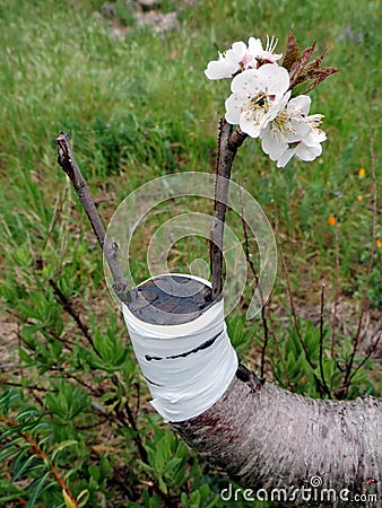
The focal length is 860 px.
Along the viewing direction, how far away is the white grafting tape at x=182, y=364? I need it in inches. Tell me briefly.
The estimated depth of the white grafting tape at x=182, y=364 from the camera is 20.6 inches.
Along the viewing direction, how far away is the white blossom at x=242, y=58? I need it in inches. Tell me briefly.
The estimated depth of the white blossom at x=242, y=58 from the camera is 19.0 inches.
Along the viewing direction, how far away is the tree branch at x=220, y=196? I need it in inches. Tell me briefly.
The estimated depth of the tree branch at x=220, y=196 from the camera is 19.4 inches.
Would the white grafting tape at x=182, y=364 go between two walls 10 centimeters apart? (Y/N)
Y
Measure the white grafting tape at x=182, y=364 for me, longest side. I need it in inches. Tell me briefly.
The estimated length of the white grafting tape at x=182, y=364 is 3.4 inches.
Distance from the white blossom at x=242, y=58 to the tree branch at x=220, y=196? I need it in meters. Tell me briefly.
From the tree branch at x=220, y=196 to the white blossom at x=242, y=58 it is 0.079 meters.
